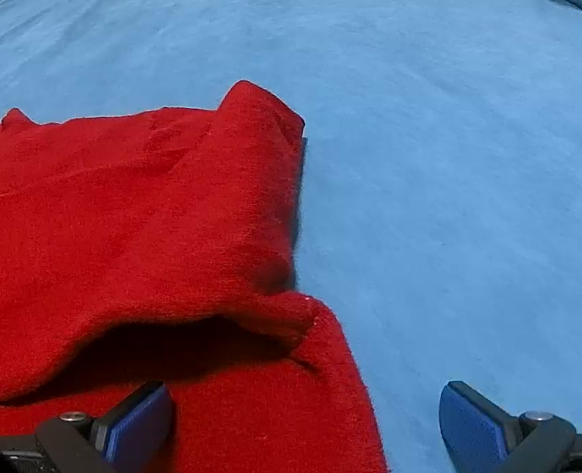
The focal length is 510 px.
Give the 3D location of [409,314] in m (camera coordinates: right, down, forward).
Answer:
(0.045, 0.029, 0.189)

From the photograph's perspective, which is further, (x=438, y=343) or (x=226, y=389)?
(x=438, y=343)

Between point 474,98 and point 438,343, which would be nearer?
point 438,343

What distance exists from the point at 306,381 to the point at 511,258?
12.1 centimetres

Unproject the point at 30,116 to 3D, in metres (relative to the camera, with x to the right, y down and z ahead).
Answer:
(-0.207, -0.099, 0.364)

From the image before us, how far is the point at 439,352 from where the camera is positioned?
0.569 ft

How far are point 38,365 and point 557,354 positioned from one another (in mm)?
178

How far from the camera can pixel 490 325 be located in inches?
7.17

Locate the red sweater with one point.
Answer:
(74, 256)

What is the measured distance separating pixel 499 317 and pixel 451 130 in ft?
0.529

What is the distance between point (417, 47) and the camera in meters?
0.439

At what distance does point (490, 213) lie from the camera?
0.239 m

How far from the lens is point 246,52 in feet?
1.463

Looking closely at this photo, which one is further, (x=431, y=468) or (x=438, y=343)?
(x=438, y=343)

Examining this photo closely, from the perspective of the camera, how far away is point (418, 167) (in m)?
0.275

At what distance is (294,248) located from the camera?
223 millimetres

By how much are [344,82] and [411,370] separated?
0.881ft

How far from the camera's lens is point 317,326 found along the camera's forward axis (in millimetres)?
153
